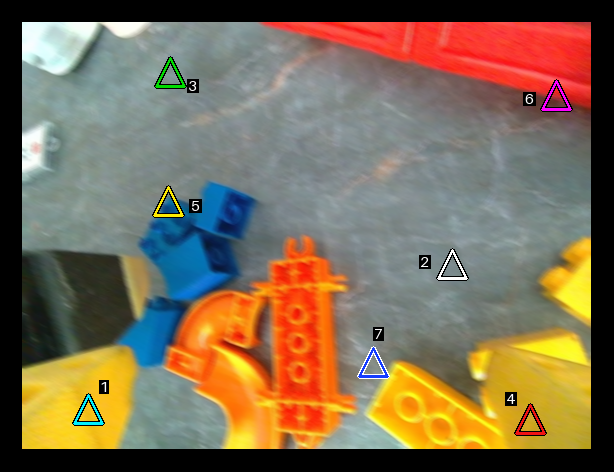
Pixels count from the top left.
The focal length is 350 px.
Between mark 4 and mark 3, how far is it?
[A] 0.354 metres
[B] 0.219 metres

A

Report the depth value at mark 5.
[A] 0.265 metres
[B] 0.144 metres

A

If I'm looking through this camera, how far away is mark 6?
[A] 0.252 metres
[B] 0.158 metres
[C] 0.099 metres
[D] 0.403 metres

B

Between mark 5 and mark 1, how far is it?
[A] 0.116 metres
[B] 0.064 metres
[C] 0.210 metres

C

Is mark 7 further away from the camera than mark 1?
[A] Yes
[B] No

A

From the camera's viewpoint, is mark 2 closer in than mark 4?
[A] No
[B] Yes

A

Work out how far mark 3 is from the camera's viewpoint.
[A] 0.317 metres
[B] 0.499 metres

A

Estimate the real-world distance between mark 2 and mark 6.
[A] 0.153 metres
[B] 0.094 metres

B

